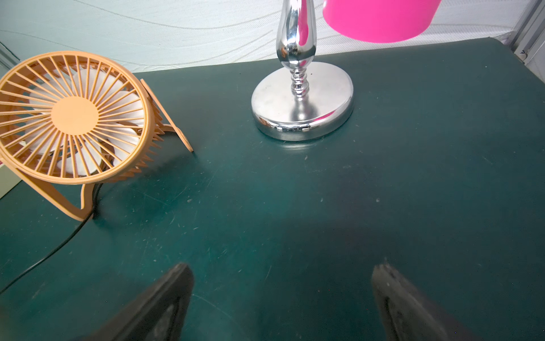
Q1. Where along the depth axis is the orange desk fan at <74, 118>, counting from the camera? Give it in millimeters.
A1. roughly 196 mm

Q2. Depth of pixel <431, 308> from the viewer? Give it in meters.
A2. roughly 0.064 m

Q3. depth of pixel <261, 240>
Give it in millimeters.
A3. roughly 181 mm

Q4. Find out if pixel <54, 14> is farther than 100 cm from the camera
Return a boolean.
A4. false

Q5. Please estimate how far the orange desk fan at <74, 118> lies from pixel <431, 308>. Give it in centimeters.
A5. roughly 30.6 cm

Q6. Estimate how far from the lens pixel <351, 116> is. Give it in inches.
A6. roughly 10.4 in

